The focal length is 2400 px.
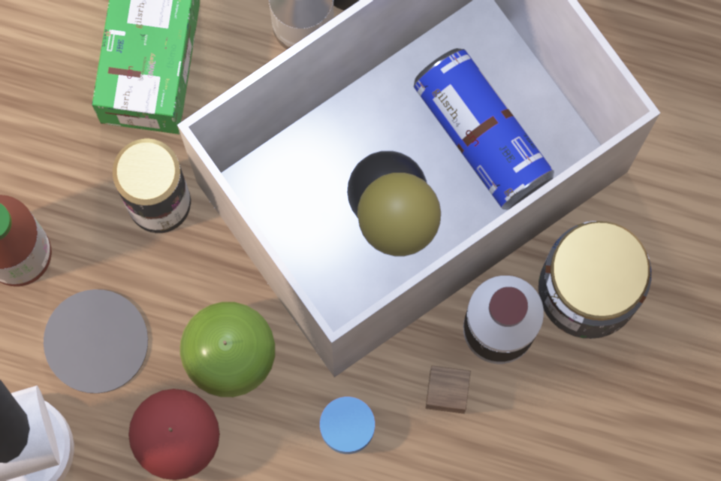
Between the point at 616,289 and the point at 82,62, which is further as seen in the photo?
the point at 82,62

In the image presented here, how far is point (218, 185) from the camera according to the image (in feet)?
5.920

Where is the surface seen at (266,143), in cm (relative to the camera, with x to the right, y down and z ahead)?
(-7.8, -8.1, 201.2)

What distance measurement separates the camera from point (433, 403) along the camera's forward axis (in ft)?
6.382

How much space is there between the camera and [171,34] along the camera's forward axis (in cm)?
195.9

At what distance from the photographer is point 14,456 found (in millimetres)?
1837

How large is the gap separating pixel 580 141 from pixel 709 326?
18.7 cm

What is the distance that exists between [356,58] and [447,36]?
0.113 m

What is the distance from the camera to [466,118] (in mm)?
1964

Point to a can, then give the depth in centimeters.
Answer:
(483, 128), 196.1 centimeters

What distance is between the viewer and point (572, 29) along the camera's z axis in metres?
1.853

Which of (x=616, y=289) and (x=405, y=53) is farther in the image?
(x=405, y=53)

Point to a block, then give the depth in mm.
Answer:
[447, 389], 1947 mm

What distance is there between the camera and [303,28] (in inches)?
76.58

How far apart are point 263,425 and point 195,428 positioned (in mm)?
82

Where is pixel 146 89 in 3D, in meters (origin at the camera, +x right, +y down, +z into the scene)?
(-0.174, -0.122, 1.951)

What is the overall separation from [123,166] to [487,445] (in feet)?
1.245

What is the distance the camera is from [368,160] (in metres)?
1.956
